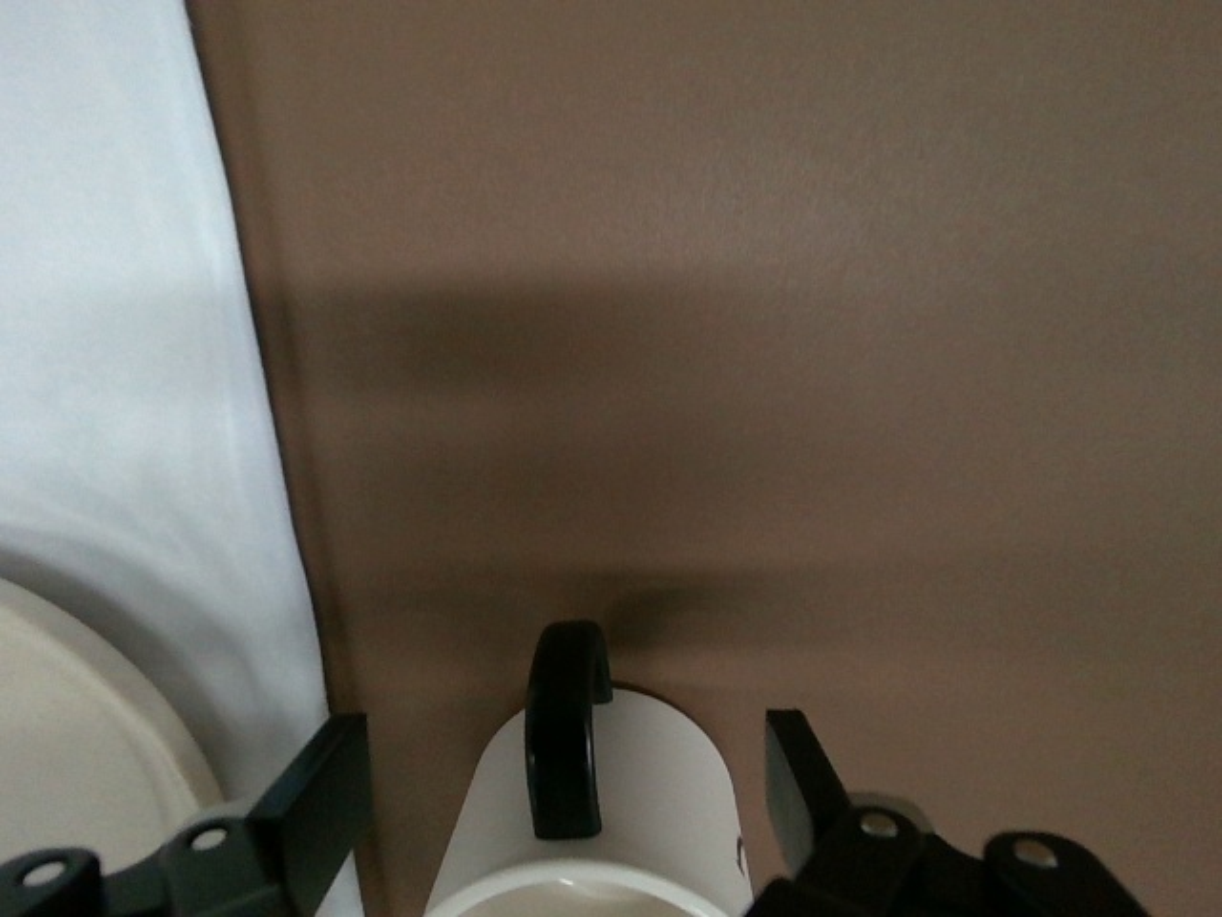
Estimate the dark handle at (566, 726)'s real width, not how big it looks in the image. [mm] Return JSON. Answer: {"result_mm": 16}
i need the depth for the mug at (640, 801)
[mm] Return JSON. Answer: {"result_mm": 192}
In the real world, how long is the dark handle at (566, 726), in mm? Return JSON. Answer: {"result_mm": 54}
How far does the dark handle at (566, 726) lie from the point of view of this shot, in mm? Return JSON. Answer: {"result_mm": 171}
